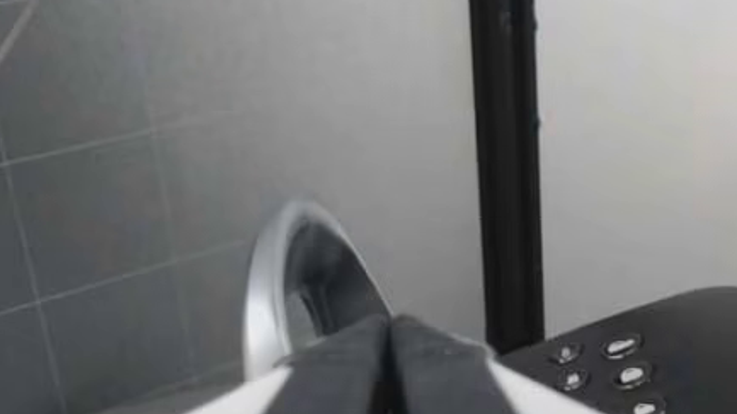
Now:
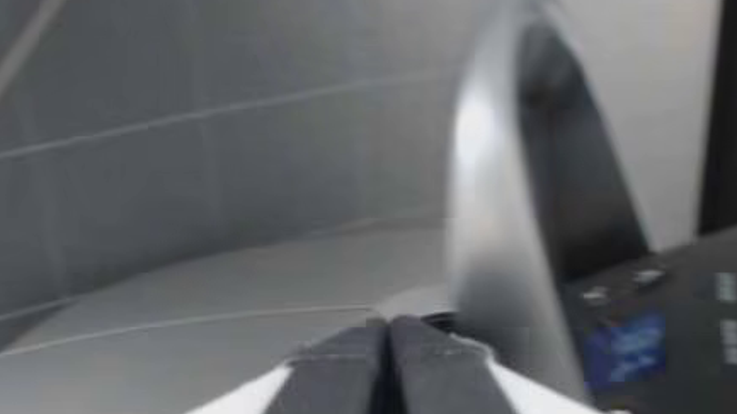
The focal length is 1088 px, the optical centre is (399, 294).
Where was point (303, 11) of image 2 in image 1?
[116, 206]
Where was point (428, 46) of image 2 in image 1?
[227, 224]
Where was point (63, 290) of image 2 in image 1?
out of view
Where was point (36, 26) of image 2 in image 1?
out of view
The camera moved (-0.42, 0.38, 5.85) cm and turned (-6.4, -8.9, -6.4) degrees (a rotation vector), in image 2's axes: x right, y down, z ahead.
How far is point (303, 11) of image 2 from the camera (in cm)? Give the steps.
In image 1: (116, 206)
Lens distortion: small
Without the rotation = (116, 206) rotated by (6.4, 8.9, 6.4) degrees = (306, 65)
Parallax in y = 65 − 11 = 54 px
Pixels from centre = 65 − 294 = -229 px
Depth = (focal length × move down − pixels from centre × move ahead) ÷ parallax = (1088 × 0.38 − (-229) × 5.85) ÷ 54 = (413.44 − (-1339.65)) ÷ 54 = 1753.09 ÷ 54 = 32.5 cm
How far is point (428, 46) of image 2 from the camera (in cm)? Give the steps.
In image 1: (227, 224)
Lens distortion: small
Without the rotation = (227, 224) rotated by (6.4, 8.9, 6.4) degrees = (412, 93)
Parallax in y = 93 − 46 = 47 px
Pixels from centre = 93 − 294 = -201 px
Depth = (focal length × move down − pixels from centre × move ahead) ÷ parallax = (1088 × 0.38 − (-201) × 5.85) ÷ 47 = (413.44 − (-1175.85)) ÷ 47 = 1589.29 ÷ 47 = 33.8 cm
